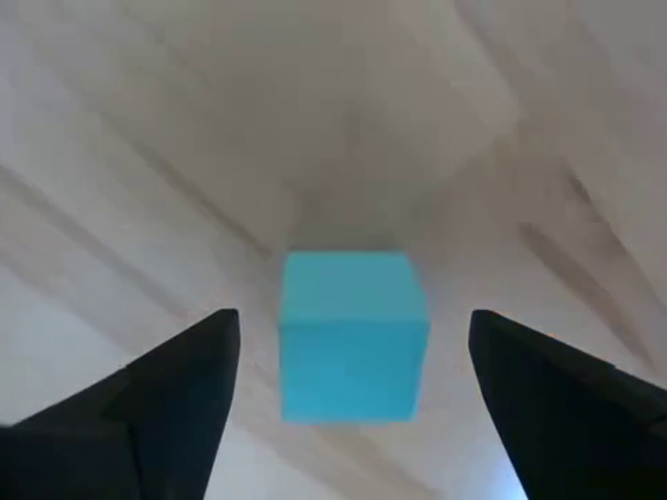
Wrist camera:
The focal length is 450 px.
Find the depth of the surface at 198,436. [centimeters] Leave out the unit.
7.5
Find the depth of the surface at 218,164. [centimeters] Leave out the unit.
9.4
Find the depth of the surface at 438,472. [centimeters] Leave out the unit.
14.1
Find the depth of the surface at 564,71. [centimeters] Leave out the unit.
8.6
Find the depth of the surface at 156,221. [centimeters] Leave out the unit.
10.0
